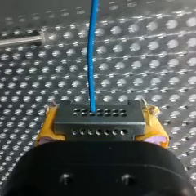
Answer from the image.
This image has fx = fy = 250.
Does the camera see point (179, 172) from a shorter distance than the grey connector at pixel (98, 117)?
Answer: yes
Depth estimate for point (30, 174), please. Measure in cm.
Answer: about 7.4 cm
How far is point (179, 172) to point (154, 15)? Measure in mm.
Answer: about 222 mm
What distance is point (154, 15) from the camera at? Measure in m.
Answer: about 0.265 m
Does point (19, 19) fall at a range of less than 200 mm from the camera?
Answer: no
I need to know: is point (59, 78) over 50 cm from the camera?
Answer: no
